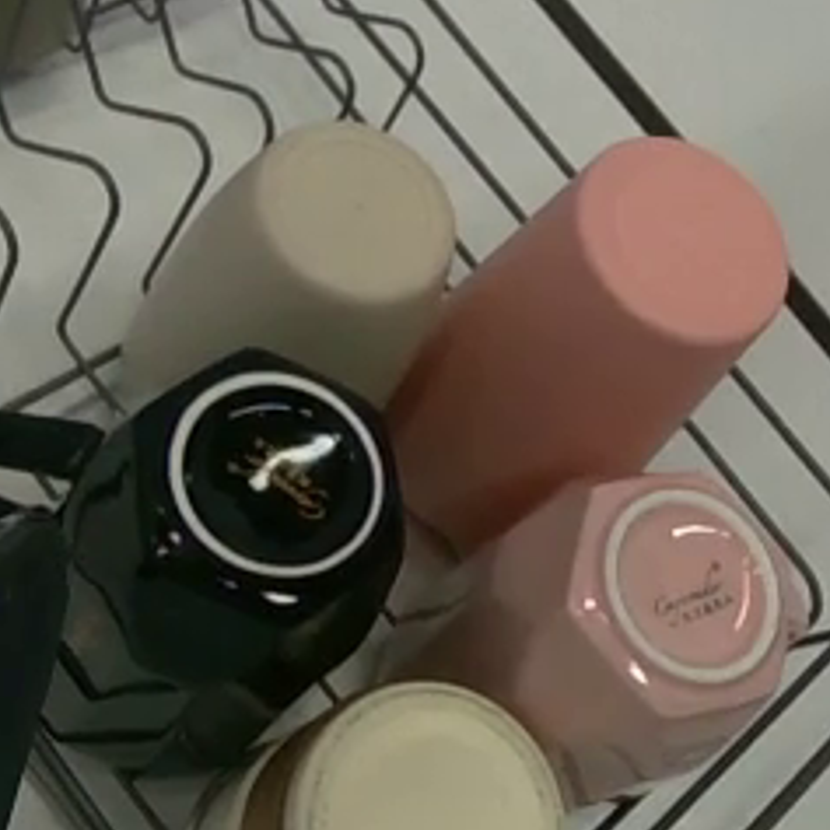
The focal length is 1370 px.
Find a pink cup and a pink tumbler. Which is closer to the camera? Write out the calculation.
Pink cup: pixel (628, 625), depth ≈ 31.0 cm
Pink tumbler: pixel (576, 351), depth ≈ 34.4 cm
Depths: 31.0 < 34.4
Answer: pink cup
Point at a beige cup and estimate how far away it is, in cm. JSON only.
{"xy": [309, 264], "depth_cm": 32.4}
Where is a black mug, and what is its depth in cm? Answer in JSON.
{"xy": [232, 520], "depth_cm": 28.0}
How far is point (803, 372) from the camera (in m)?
0.550
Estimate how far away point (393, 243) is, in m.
0.336
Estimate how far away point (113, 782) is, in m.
0.377
